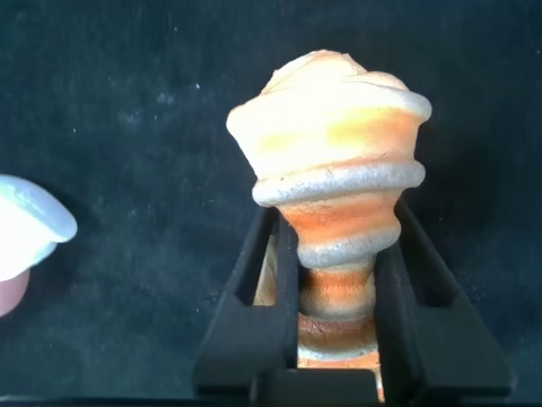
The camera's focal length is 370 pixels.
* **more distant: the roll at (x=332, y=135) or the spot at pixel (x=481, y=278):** spot at pixel (x=481, y=278)
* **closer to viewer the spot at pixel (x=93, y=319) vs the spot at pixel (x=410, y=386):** spot at pixel (x=410, y=386)
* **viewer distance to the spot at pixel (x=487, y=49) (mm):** 99
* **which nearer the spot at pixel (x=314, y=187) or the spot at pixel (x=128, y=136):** spot at pixel (x=314, y=187)
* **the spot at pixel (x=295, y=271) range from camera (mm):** 86
